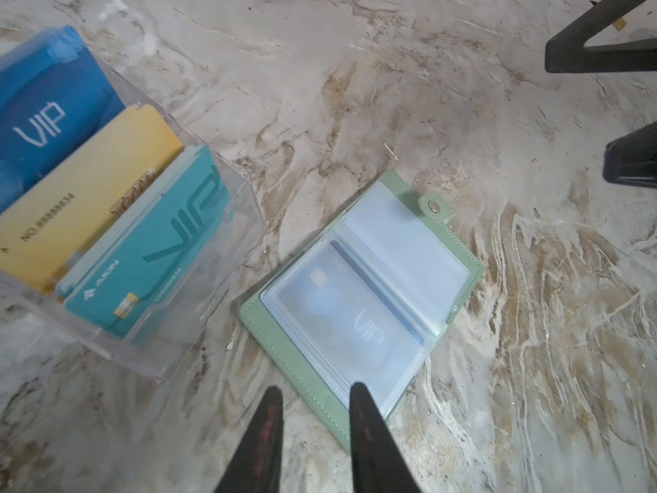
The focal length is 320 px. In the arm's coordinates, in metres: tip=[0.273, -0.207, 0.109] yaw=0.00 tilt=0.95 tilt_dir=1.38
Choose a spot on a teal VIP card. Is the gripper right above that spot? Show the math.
Teal VIP card: at (134, 277)
Going straight down, the gripper lands at: (267, 403)
Offset right in the image ≈ -0.071 m
Offset up in the image ≈ 0.051 m
Image right, in the arm's axes = (cos(yaw), sin(yaw)) = (cos(0.00), sin(0.00)) = (1.000, 0.000)
Image up, in the arm's axes = (-sin(yaw), cos(yaw)) = (0.000, 1.000)
Move = offset right × image right + offset up × image up = -0.071 × (1.000, 0.000) + 0.051 × (0.000, 1.000) = (-0.071, 0.051) m
Target = tip + move = (0.273, -0.207) + (-0.071, 0.051) = (0.202, -0.156) m
Length of the move = √((-0.071)² + 0.051²) = 0.087 m
Lined up (within 0.02 m)? 0.087 ≥ 0.02, so no
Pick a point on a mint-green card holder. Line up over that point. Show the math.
Mint-green card holder: at (351, 317)
Going straight down, the gripper lands at: (267, 403)
Offset right in the image ≈ 0.048 m
Offset up in the image ≈ 0.043 m
Image right, in the arm's axes = (cos(yaw), sin(yaw)) = (cos(0.00), sin(0.00)) = (1.000, 0.000)
Image up, in the arm's axes = (-sin(yaw), cos(yaw)) = (0.000, 1.000)
Move = offset right × image right + offset up × image up = 0.048 × (1.000, 0.000) + 0.043 × (0.000, 1.000) = (0.048, 0.043) m
Target = tip + move = (0.273, -0.207) + (0.048, 0.043) = (0.321, -0.164) m
Length of the move = √(0.048² + 0.043²) = 0.064 m
Lined up before the move (within 0.02 m)? 0.064 ≥ 0.02, so no
